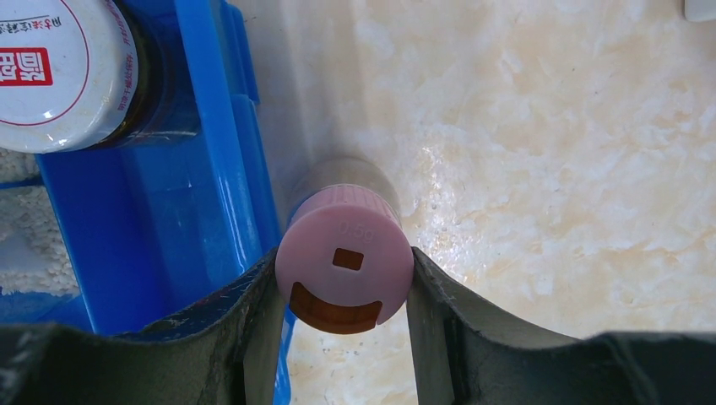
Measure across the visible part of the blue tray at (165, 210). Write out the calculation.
Real size ≈ 9.9 cm
Edge pixels: (39, 156), (268, 176)
Size in pixels = sqrt((268 - 39)^2 + (176 - 156)^2) = 230 px
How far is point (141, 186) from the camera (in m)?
0.217
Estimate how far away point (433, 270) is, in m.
0.116
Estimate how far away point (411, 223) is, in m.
0.230
